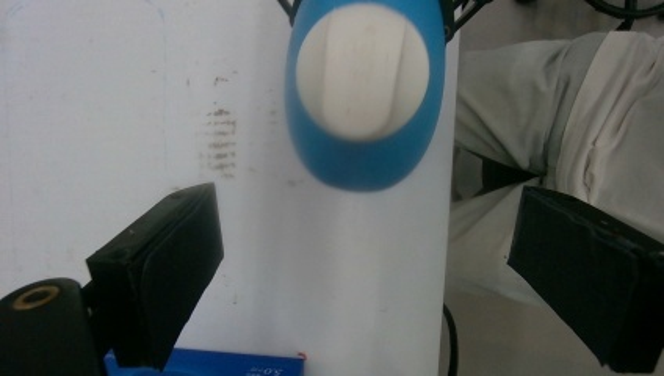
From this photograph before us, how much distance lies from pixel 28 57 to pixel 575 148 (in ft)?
2.10

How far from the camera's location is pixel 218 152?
357mm

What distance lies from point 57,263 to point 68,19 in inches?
10.46

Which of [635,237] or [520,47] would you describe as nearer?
[635,237]

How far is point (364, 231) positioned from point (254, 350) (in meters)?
0.18

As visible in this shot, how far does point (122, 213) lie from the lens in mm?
369

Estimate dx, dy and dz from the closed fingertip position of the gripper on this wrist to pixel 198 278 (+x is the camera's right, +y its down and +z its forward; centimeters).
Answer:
(-4.4, 1.5, -2.8)

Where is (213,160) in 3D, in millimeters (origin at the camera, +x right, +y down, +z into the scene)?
(-125, -29, 358)

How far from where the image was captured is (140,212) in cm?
36.8

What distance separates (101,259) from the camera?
6.1 centimetres

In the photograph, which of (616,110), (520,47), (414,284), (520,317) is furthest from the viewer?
(520,317)

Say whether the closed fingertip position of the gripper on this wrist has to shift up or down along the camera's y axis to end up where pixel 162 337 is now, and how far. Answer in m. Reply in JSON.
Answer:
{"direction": "down", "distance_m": 0.024}

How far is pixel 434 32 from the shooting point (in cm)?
11.7

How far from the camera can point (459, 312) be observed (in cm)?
102.8

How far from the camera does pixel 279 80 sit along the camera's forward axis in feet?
1.14

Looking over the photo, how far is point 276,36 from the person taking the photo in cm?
34.5

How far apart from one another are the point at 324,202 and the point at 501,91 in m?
0.29

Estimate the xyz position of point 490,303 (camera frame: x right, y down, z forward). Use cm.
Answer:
(48.0, 34.7, 102.4)

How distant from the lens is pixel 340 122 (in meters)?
0.09

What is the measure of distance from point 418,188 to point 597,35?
0.31 metres

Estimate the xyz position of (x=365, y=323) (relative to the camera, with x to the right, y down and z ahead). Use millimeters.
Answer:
(35, 144, 361)

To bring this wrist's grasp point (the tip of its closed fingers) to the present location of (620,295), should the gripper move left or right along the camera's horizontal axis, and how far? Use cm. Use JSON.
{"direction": "right", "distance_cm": 4.4}

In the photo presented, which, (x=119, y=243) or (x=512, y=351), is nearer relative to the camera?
(x=119, y=243)

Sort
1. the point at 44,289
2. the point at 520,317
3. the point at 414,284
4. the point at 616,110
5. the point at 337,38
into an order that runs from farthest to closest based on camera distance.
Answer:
the point at 520,317 > the point at 616,110 > the point at 414,284 > the point at 337,38 > the point at 44,289

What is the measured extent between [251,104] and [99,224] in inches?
8.47

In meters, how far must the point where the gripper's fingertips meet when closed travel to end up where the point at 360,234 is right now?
0.24

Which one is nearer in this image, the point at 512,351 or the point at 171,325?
the point at 171,325
